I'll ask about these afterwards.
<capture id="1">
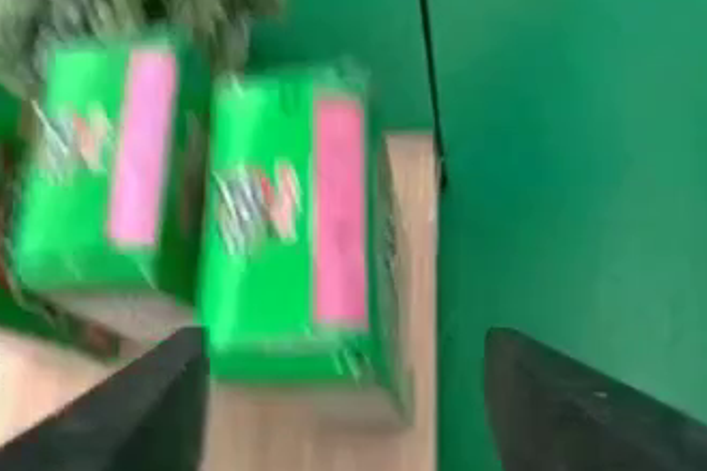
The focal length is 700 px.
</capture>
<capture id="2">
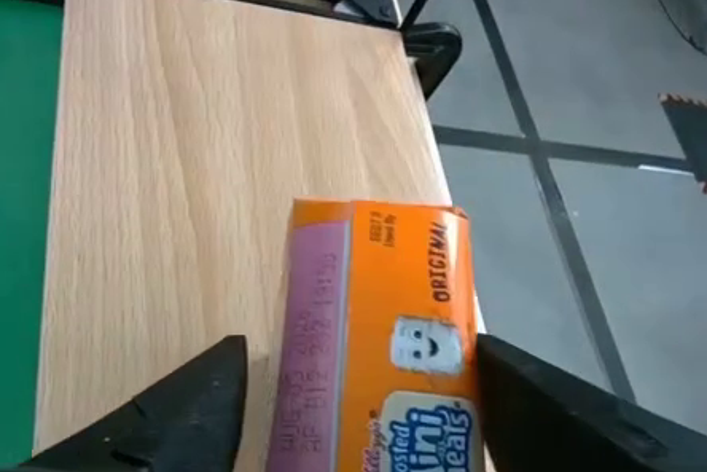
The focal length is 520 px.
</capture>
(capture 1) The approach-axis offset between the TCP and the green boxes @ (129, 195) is 2.7in.
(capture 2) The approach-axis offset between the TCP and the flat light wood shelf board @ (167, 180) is 5.5in.
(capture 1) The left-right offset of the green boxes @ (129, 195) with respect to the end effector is 1.9in left.
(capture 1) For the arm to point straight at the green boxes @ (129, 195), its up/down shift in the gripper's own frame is 0.2in up.
